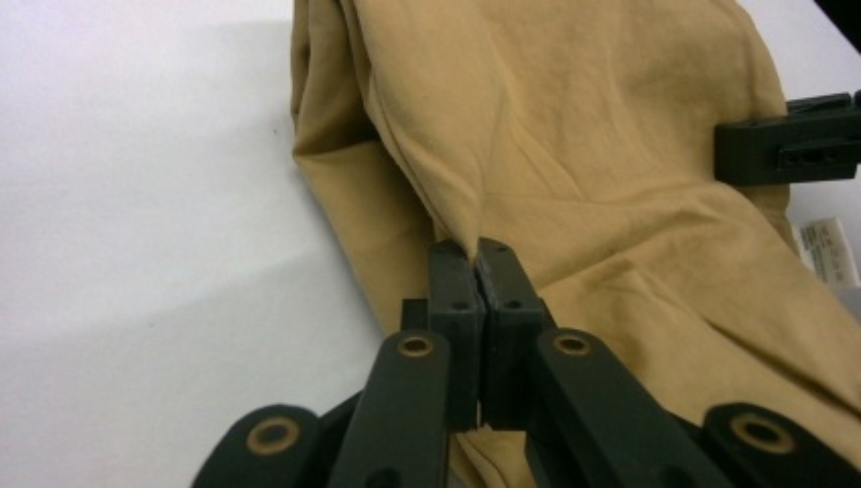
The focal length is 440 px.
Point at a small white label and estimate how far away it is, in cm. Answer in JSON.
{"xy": [831, 249], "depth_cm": 21.4}
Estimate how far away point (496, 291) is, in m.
0.077
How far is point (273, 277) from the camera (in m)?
0.114
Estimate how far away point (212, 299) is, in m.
0.107
